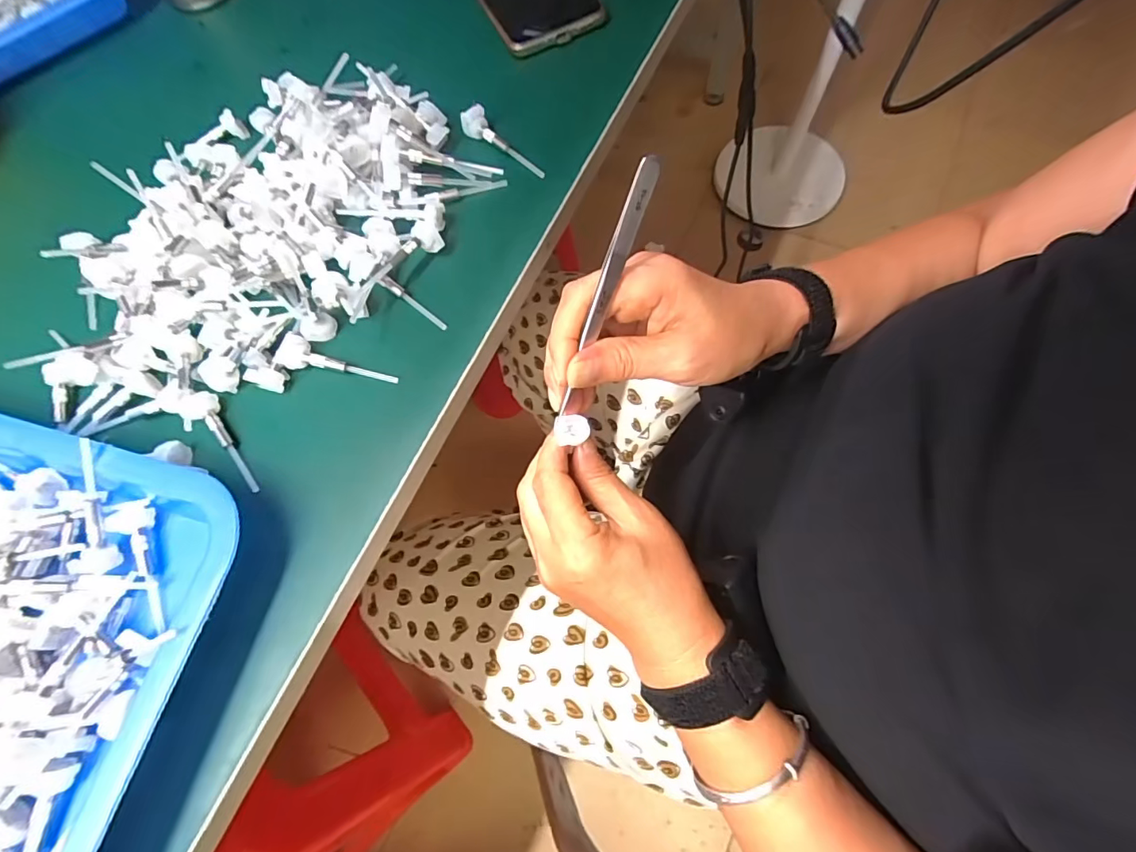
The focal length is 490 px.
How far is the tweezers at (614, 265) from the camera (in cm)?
22.8
